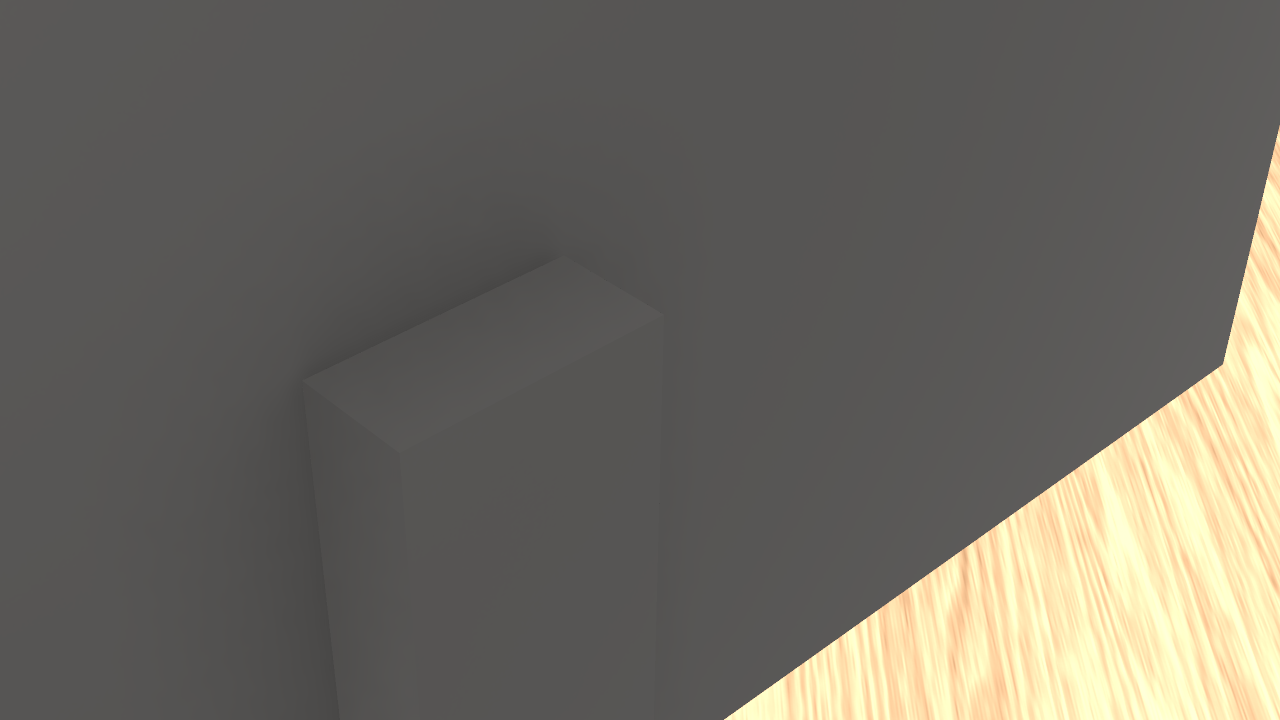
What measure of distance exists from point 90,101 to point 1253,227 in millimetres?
380

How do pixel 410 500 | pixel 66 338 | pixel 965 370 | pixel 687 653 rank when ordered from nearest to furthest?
pixel 66 338
pixel 410 500
pixel 687 653
pixel 965 370

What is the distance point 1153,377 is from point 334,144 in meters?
0.318

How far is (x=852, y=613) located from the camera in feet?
1.523

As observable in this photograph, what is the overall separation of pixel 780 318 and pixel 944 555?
0.421ft

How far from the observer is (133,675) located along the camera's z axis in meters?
0.299

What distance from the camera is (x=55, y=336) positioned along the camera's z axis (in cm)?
25.9

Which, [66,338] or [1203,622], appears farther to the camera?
[1203,622]

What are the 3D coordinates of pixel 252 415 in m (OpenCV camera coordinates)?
(-0.060, 0.009, 0.292)

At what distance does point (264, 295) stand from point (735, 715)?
0.371m

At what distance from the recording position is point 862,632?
65.3 centimetres

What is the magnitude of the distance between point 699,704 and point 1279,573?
333 millimetres

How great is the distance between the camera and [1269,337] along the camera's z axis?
806 millimetres

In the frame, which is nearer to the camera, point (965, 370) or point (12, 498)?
point (12, 498)

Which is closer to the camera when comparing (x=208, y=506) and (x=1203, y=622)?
(x=208, y=506)

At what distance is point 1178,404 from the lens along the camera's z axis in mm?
765

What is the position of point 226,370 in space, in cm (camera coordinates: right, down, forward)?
(-6.3, 0.2, 28.4)

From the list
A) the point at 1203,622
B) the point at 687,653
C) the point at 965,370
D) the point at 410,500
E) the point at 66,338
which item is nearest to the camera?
the point at 66,338

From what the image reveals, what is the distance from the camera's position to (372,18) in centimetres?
27.4

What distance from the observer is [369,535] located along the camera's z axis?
11.75 inches

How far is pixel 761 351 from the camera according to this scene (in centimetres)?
38.5

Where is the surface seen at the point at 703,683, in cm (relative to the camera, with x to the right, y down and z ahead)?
(1.4, 7.4, 42.7)

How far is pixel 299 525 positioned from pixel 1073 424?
0.263m
